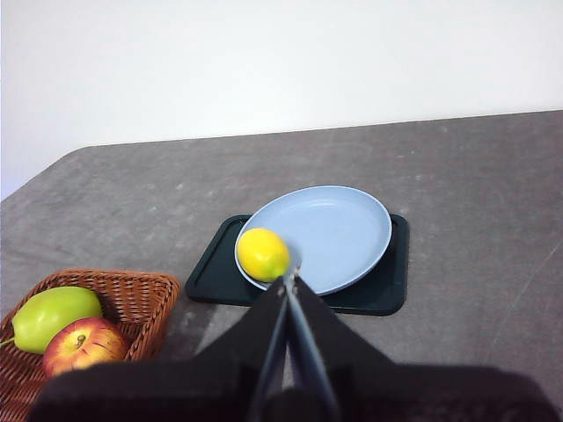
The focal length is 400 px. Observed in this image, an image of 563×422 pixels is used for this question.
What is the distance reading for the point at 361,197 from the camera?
0.534 metres

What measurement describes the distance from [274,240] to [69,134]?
31.25 inches

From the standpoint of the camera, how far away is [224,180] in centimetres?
72.1

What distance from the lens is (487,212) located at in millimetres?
507

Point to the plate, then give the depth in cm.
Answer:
(343, 230), 51.8 cm

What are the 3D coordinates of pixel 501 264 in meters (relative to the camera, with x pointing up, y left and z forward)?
(-0.060, -0.233, 0.436)

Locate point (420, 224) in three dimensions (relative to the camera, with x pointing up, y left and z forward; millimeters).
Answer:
(-19, -172, 516)

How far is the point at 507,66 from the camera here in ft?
2.166

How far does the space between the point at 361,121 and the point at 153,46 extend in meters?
0.449

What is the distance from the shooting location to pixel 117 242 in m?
0.633

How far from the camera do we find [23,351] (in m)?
0.435

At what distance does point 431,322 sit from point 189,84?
67.8cm

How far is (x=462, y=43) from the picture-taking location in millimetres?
658

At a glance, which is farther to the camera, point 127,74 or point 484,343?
point 127,74

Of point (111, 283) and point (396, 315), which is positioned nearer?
point (396, 315)

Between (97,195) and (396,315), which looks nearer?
(396,315)

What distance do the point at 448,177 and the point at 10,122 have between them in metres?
1.066

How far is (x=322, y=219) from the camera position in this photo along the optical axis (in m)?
0.544
